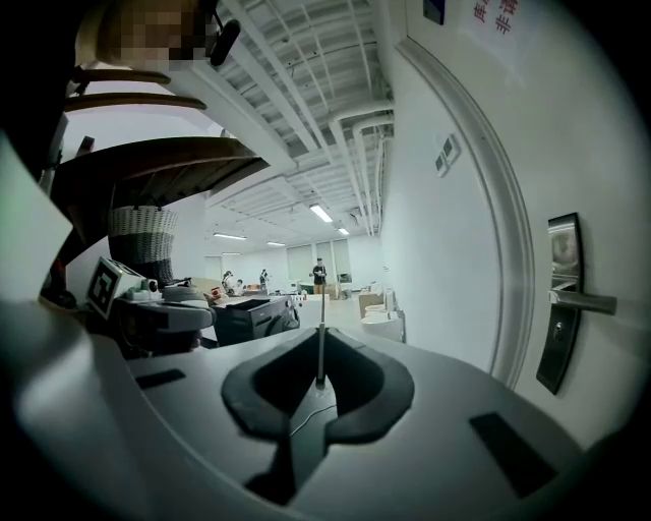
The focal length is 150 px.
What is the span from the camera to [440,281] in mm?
775

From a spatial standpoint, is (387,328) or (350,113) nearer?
(350,113)

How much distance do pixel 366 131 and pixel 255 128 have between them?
1.029 m

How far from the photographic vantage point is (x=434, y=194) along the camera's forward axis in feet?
2.274

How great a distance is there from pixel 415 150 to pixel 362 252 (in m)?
3.950

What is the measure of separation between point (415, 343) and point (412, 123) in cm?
197.4

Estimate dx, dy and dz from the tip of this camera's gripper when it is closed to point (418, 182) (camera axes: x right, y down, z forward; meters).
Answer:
(0.642, -0.552, 0.786)

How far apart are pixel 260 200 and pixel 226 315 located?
242.4 cm

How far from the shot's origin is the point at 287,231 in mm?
4161

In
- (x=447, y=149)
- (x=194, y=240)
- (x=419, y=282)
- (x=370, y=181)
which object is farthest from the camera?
(x=370, y=181)

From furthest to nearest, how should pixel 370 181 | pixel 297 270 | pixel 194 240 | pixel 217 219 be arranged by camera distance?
pixel 297 270
pixel 217 219
pixel 370 181
pixel 194 240

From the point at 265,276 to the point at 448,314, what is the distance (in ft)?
15.103

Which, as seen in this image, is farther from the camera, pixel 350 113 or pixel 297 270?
pixel 297 270

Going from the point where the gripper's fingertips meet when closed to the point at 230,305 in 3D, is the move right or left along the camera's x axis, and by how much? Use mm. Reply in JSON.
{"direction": "left", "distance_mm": 747}

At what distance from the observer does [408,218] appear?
4.457 feet

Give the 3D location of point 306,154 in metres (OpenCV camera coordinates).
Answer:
(-0.205, -1.173, 1.577)

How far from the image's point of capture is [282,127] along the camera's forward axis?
1.341m

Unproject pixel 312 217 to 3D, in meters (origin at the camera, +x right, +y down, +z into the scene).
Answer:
(-0.289, -0.958, 3.698)

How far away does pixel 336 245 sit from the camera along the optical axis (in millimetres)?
4740

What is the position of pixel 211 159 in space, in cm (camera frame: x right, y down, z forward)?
(-85.9, -73.6, 89.8)

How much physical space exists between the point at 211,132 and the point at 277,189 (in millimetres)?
1799

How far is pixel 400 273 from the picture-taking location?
7.248 ft

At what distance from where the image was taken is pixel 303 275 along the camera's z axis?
454.6 centimetres

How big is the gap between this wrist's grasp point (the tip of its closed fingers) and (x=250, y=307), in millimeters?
1325

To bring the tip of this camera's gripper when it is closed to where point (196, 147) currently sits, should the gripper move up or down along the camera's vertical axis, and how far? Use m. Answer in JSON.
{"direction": "up", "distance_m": 0.844}

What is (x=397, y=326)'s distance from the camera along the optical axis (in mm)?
2065
